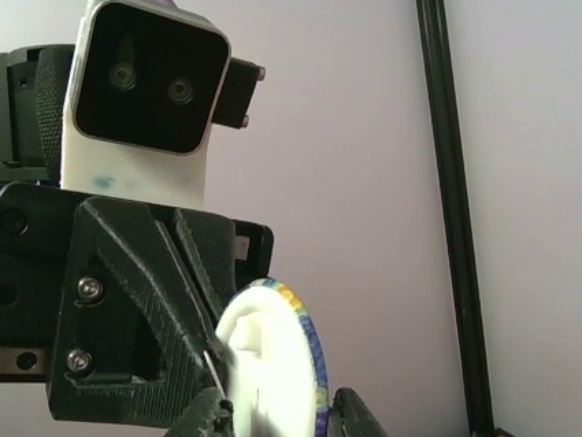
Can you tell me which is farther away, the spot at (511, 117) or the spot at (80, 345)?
The spot at (511, 117)
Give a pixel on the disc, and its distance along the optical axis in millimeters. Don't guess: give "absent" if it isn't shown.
(275, 386), 93 millimeters
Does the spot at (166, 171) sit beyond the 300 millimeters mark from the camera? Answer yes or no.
No
